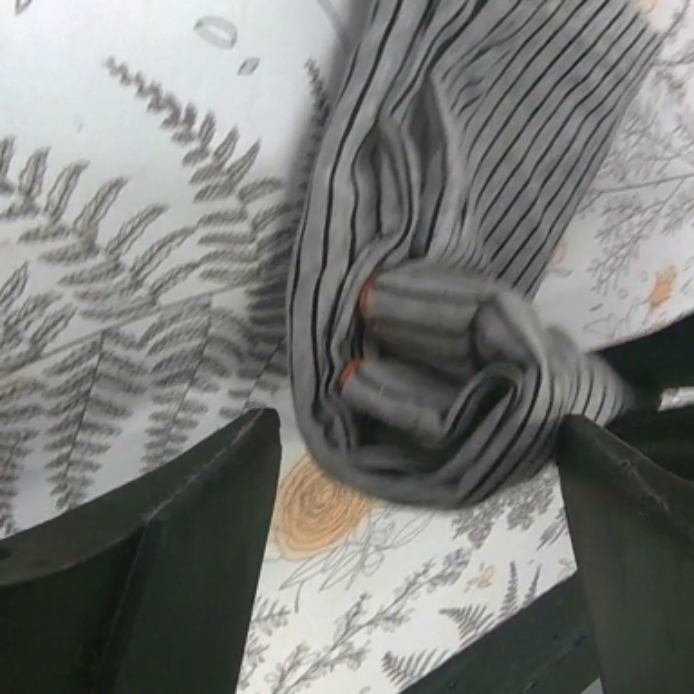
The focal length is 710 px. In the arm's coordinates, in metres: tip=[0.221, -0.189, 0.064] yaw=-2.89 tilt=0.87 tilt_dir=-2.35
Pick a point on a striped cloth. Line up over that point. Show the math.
Striped cloth: pixel (499, 64)
Spot straight below the gripper: (416, 428)
Error right in the image ~ 0.057 m
Error up in the image ~ 0.066 m
Image right, in the arm's axes = (cos(yaw), sin(yaw)) = (cos(-2.89), sin(-2.89)) = (-0.969, -0.249)
Image up, in the arm's axes = (-sin(yaw), cos(yaw)) = (0.249, -0.969)
Move = error right * image right + error up * image up = 0.057 * (-0.969, -0.249) + 0.066 * (0.249, -0.969) = (-0.039, -0.078) m
Goal = tip + move = (0.221, -0.189) + (-0.039, -0.078) = (0.182, -0.267) m
Length of the move = sqrt((-0.039)**2 + (-0.078)**2) = 0.087 m
Lined up to begin with (within 0.02 m)? 0.087 >= 0.02, so no
